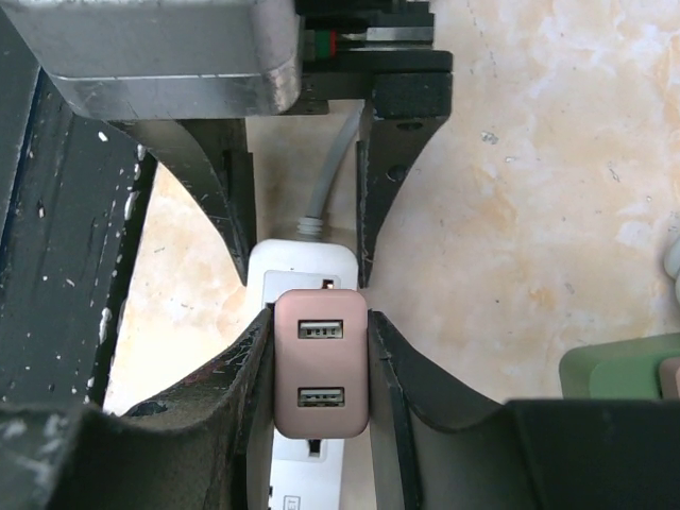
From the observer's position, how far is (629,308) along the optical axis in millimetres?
227

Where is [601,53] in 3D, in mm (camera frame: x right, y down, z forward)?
(133, -102, 231)

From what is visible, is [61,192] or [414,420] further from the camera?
[61,192]

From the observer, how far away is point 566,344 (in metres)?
0.228

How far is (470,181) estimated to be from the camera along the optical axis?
233 mm

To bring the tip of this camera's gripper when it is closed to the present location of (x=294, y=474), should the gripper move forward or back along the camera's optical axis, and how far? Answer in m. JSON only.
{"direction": "forward", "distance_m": 0.054}

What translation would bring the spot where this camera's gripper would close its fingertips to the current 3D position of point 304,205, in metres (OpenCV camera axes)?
(-0.014, -0.047, 0.088)

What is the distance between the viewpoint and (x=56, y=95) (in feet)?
0.789

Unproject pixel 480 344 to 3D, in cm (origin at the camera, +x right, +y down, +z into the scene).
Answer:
(7.1, 4.5, 23.0)

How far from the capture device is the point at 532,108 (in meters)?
0.232

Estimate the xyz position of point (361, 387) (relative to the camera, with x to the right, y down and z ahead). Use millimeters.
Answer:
(6, 36, 124)

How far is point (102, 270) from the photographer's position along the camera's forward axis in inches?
9.41

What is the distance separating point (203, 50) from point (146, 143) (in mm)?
85

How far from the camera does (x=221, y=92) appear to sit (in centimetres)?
7.3

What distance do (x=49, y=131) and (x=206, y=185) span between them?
0.443ft

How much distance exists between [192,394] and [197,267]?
0.166 meters

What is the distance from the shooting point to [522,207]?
23.1cm

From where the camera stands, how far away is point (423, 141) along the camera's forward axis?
141 mm

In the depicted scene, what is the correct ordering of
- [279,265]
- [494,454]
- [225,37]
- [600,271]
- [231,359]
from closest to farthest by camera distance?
1. [494,454]
2. [225,37]
3. [231,359]
4. [279,265]
5. [600,271]

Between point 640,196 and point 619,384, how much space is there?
95 millimetres

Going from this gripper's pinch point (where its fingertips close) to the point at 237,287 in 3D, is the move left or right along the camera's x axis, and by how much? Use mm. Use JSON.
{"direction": "left", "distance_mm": 49}

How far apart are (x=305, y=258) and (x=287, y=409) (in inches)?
3.54

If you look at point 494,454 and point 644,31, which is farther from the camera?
point 644,31

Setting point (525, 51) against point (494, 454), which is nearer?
point (494, 454)

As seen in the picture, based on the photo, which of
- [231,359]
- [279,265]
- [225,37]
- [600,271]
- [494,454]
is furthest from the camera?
[600,271]

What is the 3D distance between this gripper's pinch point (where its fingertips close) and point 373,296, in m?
0.087

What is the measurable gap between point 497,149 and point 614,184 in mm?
61
